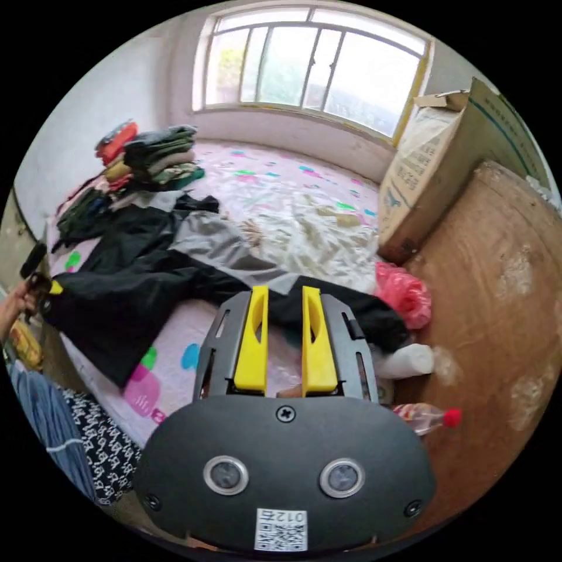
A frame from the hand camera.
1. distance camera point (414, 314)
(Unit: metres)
0.439 m
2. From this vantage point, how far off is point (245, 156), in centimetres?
127.8 cm
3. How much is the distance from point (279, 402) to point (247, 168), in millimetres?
1466 mm
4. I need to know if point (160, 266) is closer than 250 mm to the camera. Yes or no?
no
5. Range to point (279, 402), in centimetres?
4.8 cm
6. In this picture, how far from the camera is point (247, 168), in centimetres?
110.5 cm
